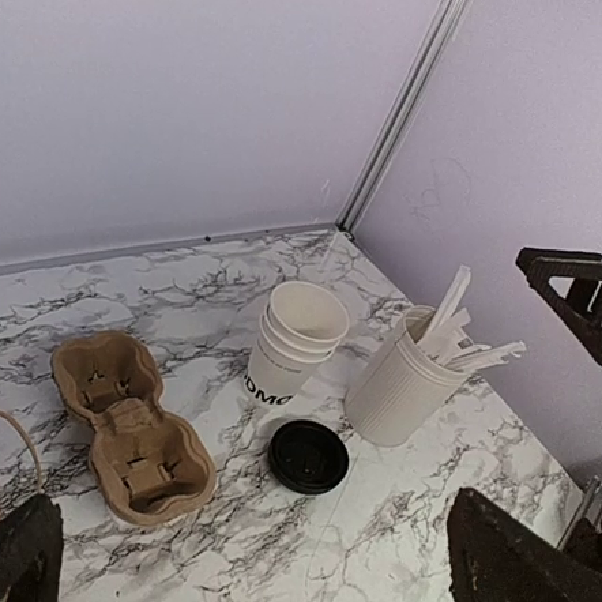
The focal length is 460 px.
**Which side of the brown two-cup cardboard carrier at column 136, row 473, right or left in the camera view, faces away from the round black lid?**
left

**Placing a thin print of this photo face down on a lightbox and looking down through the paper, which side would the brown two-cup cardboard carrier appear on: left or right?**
right

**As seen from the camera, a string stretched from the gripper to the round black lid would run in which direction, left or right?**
right

